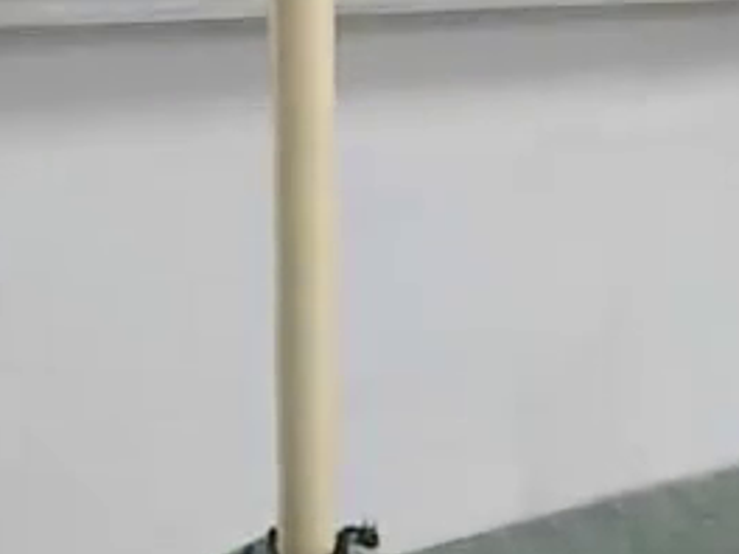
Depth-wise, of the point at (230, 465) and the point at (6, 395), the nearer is the point at (6, 395).
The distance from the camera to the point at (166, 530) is 43.7 centimeters.
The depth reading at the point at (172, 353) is 39.7 centimeters.
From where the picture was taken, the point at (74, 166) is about 34.4 centimeters away.
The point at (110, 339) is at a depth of 38.2 centimeters.
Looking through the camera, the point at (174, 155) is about 35.8 centimeters away.
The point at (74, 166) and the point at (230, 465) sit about 13.7 centimeters from each other.
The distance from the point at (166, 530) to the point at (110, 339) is 8.9 centimeters.
